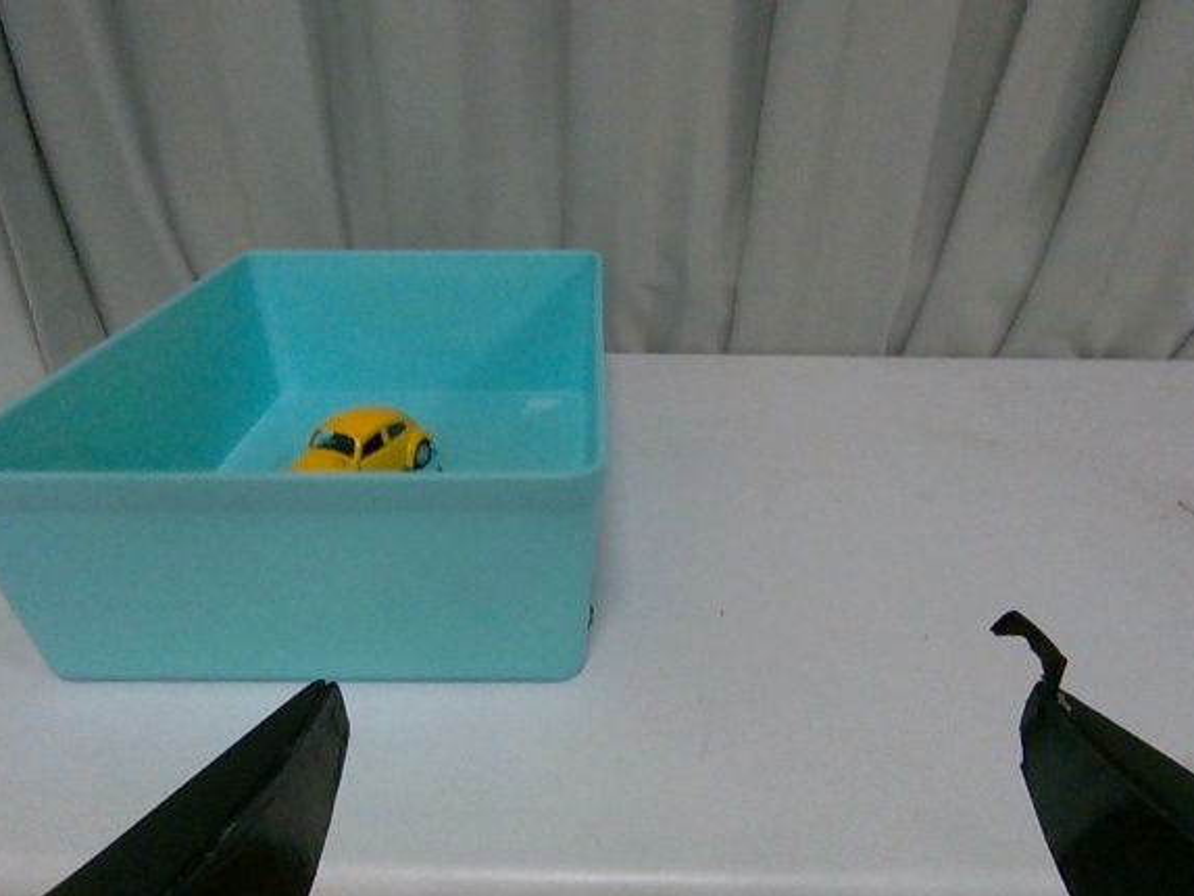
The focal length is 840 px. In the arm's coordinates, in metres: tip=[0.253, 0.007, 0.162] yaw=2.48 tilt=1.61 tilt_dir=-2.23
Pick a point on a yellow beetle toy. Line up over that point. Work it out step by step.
Yellow beetle toy: pixel (367, 438)
Going straight down, the gripper lands: below the image
Gap right in the image ≈ -0.137 m
Gap up in the image ≈ 0.373 m
Image right, in the arm's axes = (cos(yaw), sin(yaw)) = (cos(2.48), sin(2.48)) = (-0.789, 0.614)
Image up, in the arm's axes = (-sin(yaw), cos(yaw)) = (-0.614, -0.789)
Move = gap right × image right + gap up × image up = -0.137 × (-0.789, 0.614) + 0.373 × (-0.614, -0.789) = (-0.121, -0.378) m
Target = tip + move = (0.253, 0.007) + (-0.121, -0.378) = (0.132, -0.371) m
Distance to move = √((-0.121)² + (-0.378)²) = 0.397 m
Lined up before moving (within 0.02 m)? 0.397 ≥ 0.02, so no
